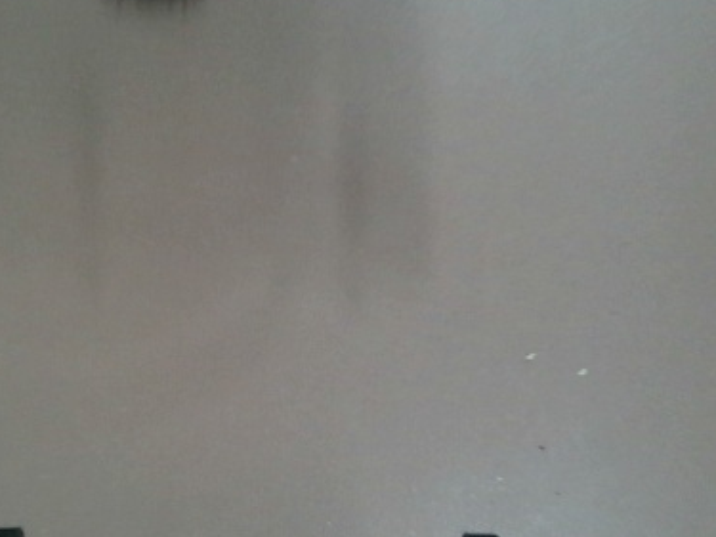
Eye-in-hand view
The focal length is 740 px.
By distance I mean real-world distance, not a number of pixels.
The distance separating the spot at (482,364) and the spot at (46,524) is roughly 18 cm.
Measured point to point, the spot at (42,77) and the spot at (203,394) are 13 cm apart.
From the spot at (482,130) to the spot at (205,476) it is 17 cm.
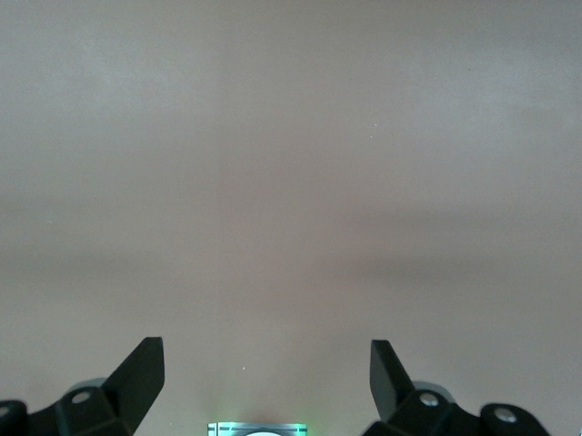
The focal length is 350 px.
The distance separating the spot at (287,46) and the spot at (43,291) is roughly 58 cm.
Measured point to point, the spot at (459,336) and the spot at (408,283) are 15 cm apart.
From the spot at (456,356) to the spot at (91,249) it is 69 cm.
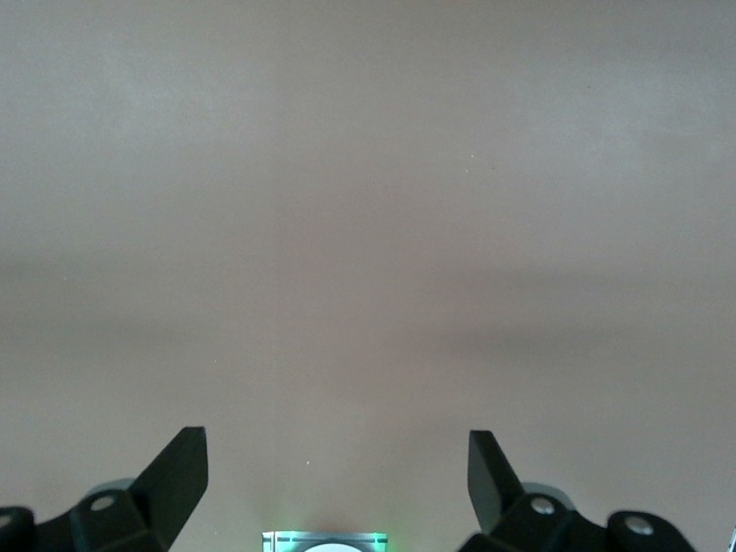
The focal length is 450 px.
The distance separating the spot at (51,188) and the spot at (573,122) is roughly 66 cm.
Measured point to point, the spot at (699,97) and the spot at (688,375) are 39 cm apart.
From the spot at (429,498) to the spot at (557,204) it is 48 cm.
